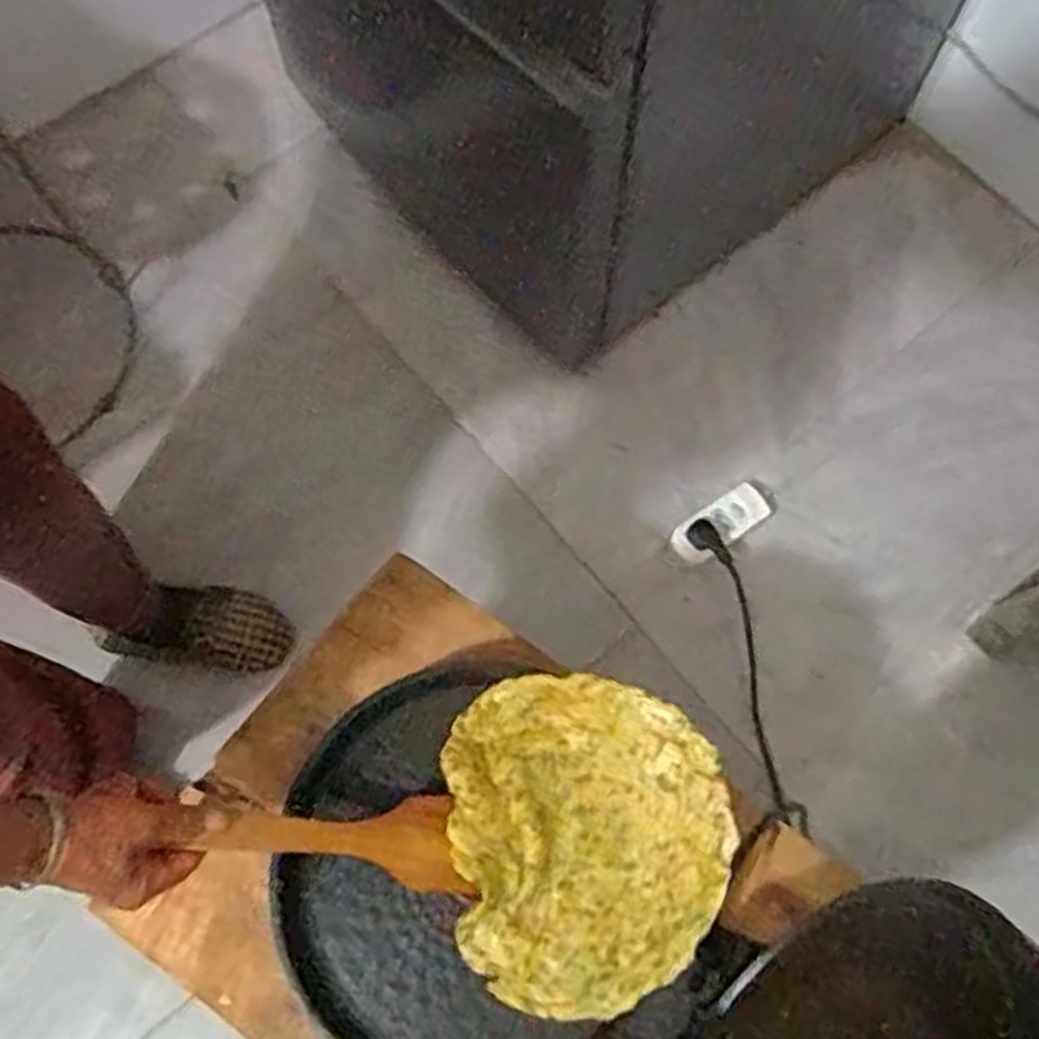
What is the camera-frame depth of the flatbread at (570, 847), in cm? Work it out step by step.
Edges: (588, 674), (588, 1021)
Physical size across the line of sight ~ 23.8 cm
Size in the image = 1021 - 674 = 347 px
Focal length ~ 940 px
Depth = focal length * physical size / size in the image = 940 * 23.8 / 347 = 64.5 cm
